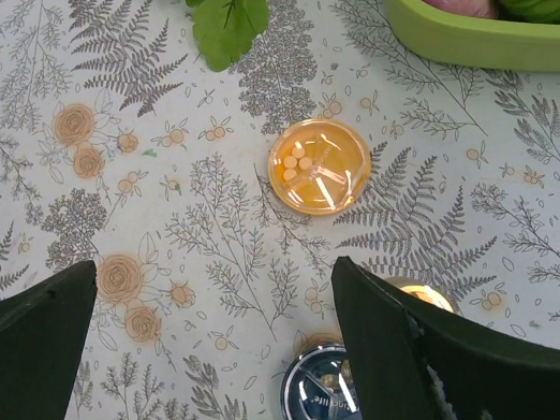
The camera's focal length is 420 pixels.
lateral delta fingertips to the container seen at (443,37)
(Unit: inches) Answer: right by 6 in
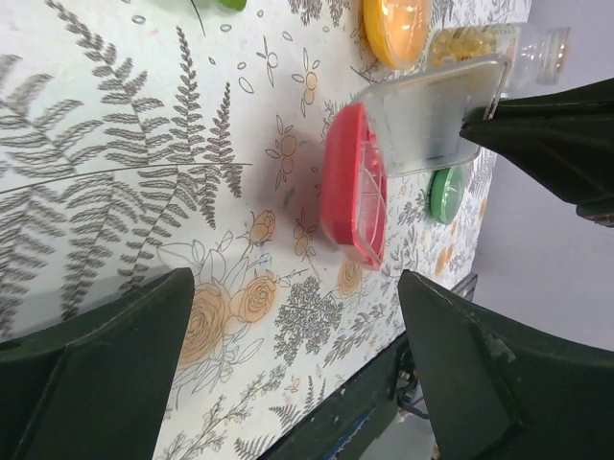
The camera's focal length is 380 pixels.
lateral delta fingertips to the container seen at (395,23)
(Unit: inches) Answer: right by 2 in
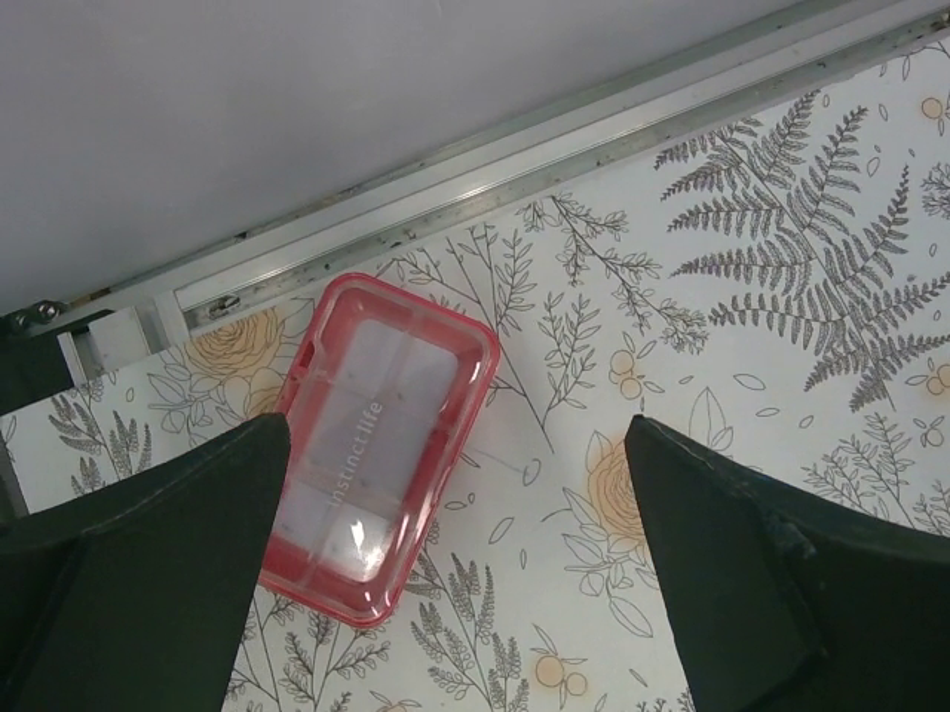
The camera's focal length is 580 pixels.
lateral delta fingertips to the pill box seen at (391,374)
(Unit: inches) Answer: left by 1 in
